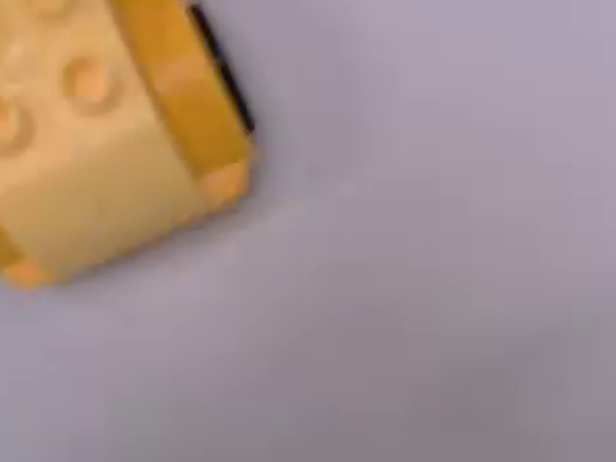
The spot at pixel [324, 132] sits 0.17 m from the camera.
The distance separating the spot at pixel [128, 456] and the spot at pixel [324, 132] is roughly 0.08 m.
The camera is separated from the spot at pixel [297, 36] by 0.17 m.
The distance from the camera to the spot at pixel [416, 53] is 0.17 m.
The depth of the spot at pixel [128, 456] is 0.17 m.
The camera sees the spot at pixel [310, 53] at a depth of 0.17 m.
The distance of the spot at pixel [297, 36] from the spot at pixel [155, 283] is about 0.06 m.
